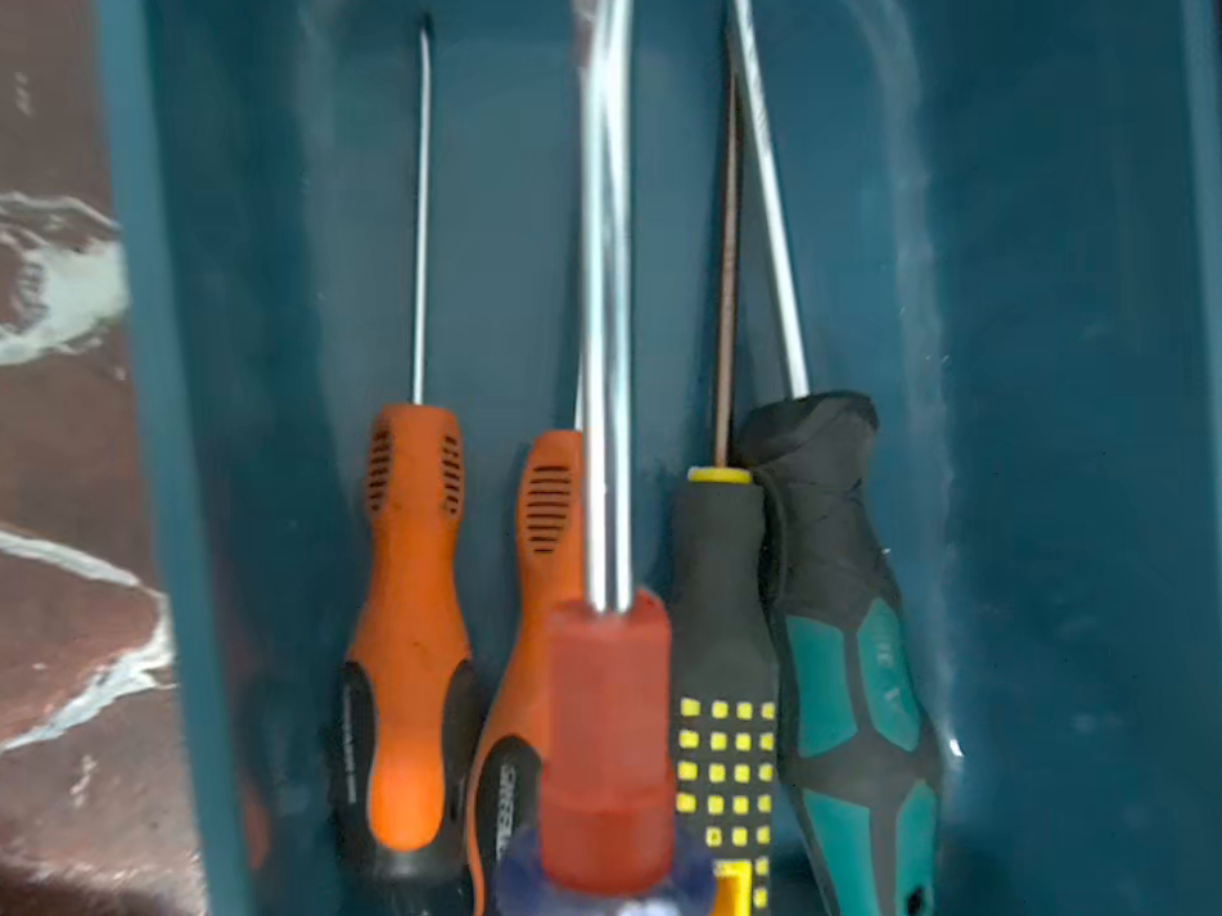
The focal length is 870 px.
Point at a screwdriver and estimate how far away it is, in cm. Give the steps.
Position in the image: (864, 761)
Opposite edges: (742, 426), (872, 401)
Apparent size = sqrt((872 - 742)**2 + (426 - 401)**2) = 132 px
Actual size ~ 2.7 cm
Depth = focal length * actual size / apparent size = 870 * 2.7 / 132 = 17.8 cm
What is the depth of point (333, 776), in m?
0.161
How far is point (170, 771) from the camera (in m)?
0.170
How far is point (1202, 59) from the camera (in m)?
0.150
